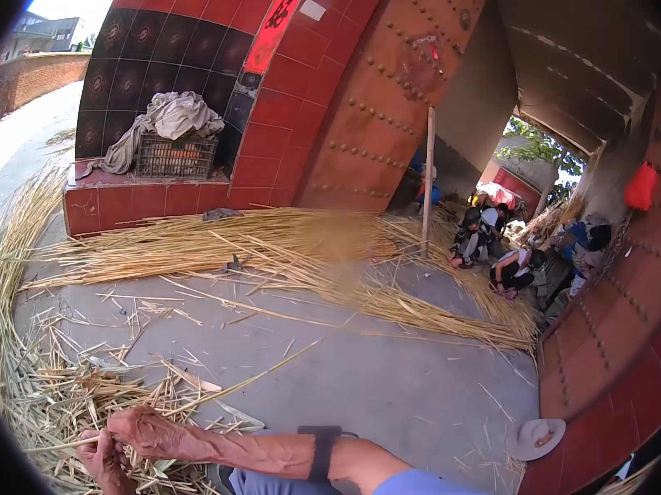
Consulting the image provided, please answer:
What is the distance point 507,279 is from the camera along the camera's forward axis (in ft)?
5.899

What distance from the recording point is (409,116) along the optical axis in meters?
1.736

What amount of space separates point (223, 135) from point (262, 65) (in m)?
0.474

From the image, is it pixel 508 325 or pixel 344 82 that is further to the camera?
pixel 508 325

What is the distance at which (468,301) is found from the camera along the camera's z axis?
63.96 inches

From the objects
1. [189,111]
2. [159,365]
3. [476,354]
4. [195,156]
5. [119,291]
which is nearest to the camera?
[159,365]

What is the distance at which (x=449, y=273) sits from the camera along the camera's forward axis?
1911 millimetres

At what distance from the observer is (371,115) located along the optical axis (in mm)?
1567

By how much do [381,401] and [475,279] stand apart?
1541 mm

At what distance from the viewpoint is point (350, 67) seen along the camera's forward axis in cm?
122.5

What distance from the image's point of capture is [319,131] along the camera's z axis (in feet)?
4.754

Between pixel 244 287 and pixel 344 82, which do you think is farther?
pixel 344 82

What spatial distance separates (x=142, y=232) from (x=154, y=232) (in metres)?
0.066

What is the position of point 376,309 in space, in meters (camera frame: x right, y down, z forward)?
(0.237, 0.321, 1.279)

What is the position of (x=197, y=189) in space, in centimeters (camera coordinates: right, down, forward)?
(-68.8, -28.7, 115.9)

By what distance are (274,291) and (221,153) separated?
2.756 ft

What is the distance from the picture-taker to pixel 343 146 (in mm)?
1611

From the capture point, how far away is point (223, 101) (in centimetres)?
120.5

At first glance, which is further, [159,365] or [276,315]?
[276,315]

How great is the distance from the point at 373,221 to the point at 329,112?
0.953 m

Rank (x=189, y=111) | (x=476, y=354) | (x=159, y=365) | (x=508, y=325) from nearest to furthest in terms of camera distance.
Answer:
1. (x=159, y=365)
2. (x=189, y=111)
3. (x=476, y=354)
4. (x=508, y=325)

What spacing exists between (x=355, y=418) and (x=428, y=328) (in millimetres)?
687

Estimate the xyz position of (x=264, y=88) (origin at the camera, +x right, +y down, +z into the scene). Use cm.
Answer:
(-33.4, -77.3, 103.8)
